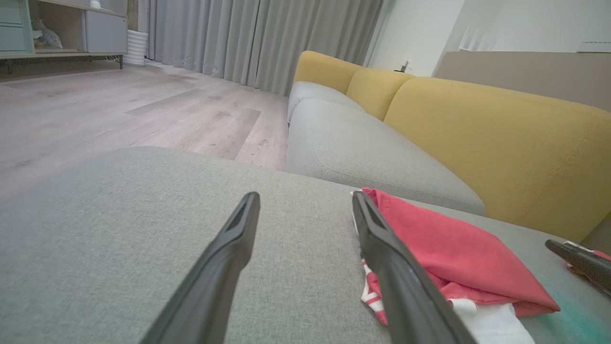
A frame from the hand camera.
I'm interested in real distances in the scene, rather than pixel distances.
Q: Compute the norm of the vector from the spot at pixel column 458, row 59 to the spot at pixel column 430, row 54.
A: 35.0 cm
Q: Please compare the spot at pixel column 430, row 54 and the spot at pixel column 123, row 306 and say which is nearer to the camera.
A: The spot at pixel column 123, row 306
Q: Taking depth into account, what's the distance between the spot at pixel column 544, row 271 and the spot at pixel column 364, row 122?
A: 90.9 cm
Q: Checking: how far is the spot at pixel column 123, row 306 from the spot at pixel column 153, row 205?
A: 11.5 cm
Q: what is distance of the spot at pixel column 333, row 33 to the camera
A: 317.1 cm
